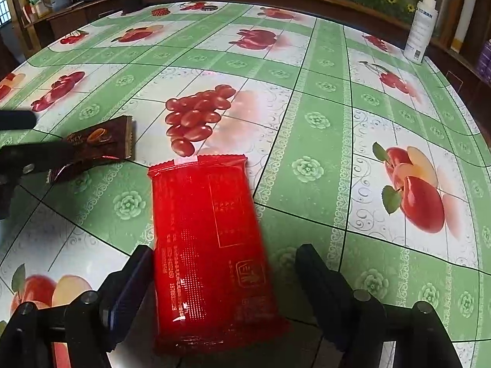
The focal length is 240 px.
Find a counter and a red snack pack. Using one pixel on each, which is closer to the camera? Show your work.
Counter: pixel (314, 120), depth ≈ 18.7 cm
Red snack pack: pixel (213, 252), depth ≈ 10.8 cm
Depths: 10.8 < 18.7
Closer to the camera: red snack pack
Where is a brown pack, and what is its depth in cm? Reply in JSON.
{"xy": [98, 147], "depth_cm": 15.5}
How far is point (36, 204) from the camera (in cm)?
14.0
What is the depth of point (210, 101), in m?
0.200
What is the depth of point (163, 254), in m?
0.109
